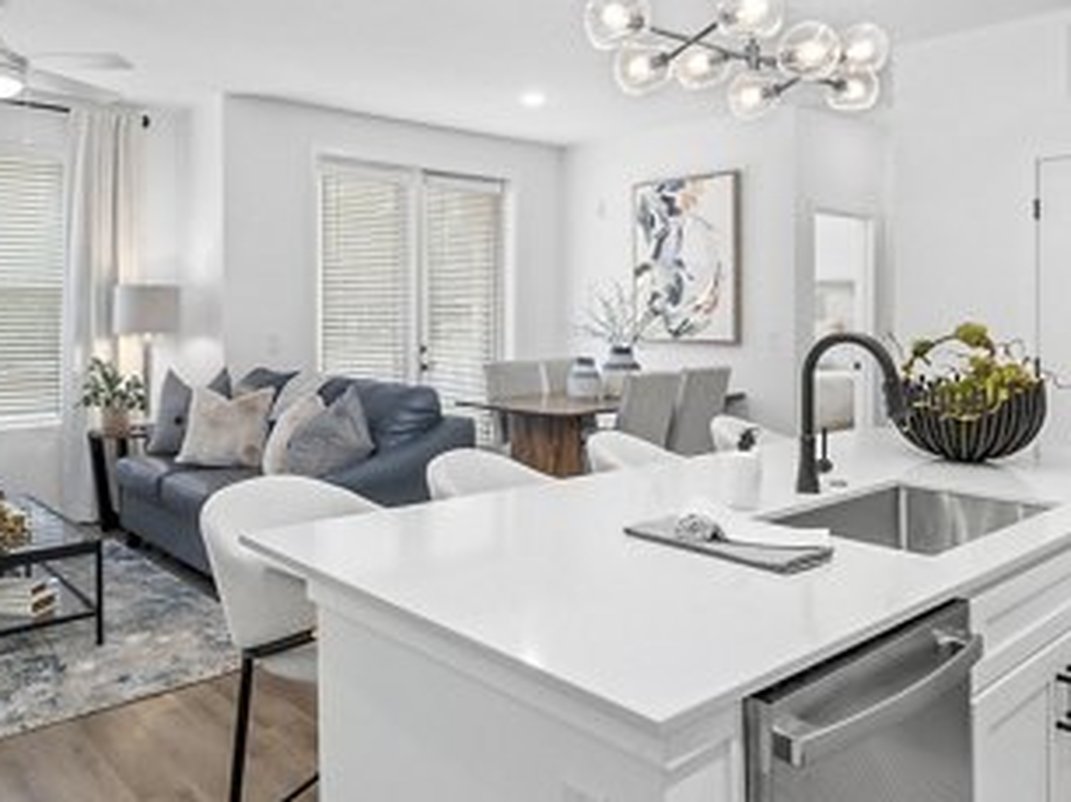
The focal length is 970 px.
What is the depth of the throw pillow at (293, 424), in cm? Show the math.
Endpoints: (317, 393), (263, 473)
Real size ~ 44.9 cm
Size in pixels = sqrt((317 - 263)**2 + (473 - 393)**2) = 97 px
Distance = focal length * real size / size in pixels = 970 * 44.9 / 97 = 449.0 cm
